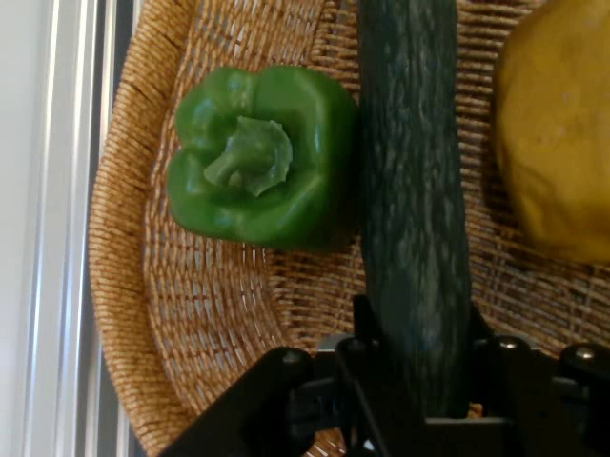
Can you tell me which is farther away, pixel column 296, row 425 or pixel column 487, row 285? pixel column 487, row 285
Which one is deeper in the image, pixel column 482, row 338 or pixel column 335, row 280? pixel column 335, row 280
Ranking pixel column 142, row 182 and pixel column 215, row 178 by distance from the camera, which comes out farther? pixel column 142, row 182
How much distance separates the camera from pixel column 50, row 385? approx. 38.1 cm
how far pixel column 335, row 280 from pixel column 142, row 182 approx. 9.7 cm
How far are pixel column 482, row 338 and pixel column 215, row 178 from each other? approx. 10.4 cm
